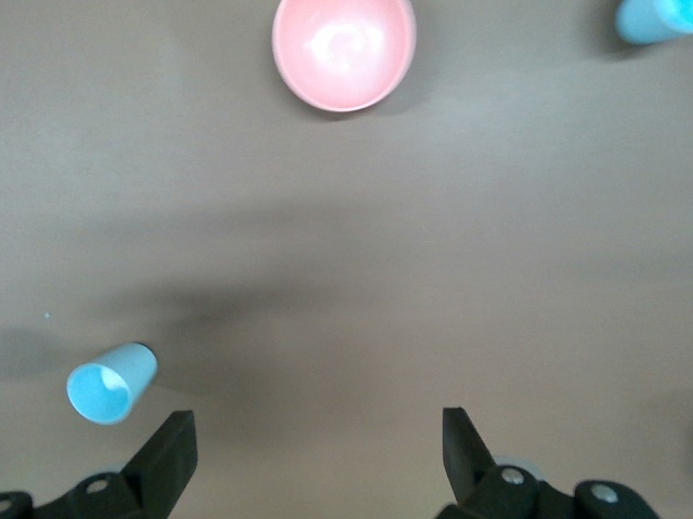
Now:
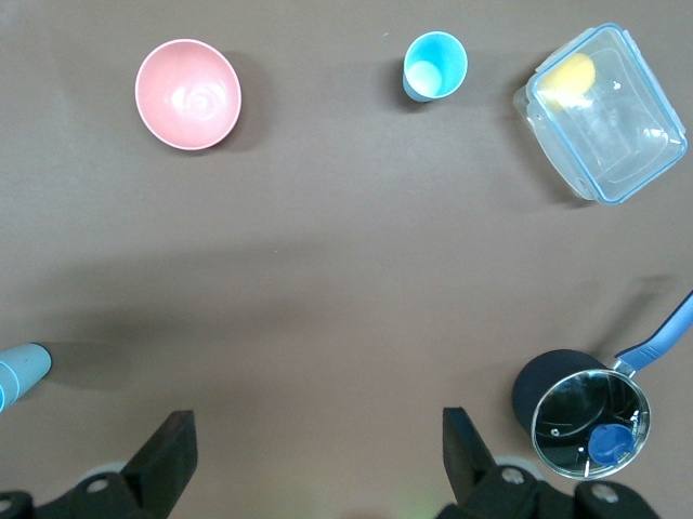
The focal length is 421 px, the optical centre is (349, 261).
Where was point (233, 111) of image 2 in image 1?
[396, 64]
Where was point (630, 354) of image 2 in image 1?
out of view
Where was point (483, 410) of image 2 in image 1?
[671, 441]
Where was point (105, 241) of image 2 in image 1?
[221, 226]
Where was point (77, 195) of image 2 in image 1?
[189, 169]
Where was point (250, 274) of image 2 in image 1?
[395, 268]
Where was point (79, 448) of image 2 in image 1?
hidden
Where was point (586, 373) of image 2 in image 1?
out of view
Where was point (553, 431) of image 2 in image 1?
out of view
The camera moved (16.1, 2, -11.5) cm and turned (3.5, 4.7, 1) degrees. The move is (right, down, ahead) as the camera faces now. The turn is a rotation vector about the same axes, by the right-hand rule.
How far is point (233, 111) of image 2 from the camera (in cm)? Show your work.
Same point in image 1: (396, 64)
Lens distortion: small
Without the rotation = (396, 64) rotated by (-3.5, -4.7, -1) degrees = (357, 95)
Shift in x = 357 - 233 = 124 px
Pixels from centre = 357 - 349 = 8 px
Depth = (focal length × move right - pixels from centre × move ahead) / shift = (421 × 16.1 - 8 × (-11.5)) / 124 = (6778.1 - (-92)) / 124 = 6870.1 / 124 = 55.4 cm
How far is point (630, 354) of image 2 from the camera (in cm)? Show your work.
Same point in image 1: out of view, so can't triangulate
Depth ≈ 57.6 cm
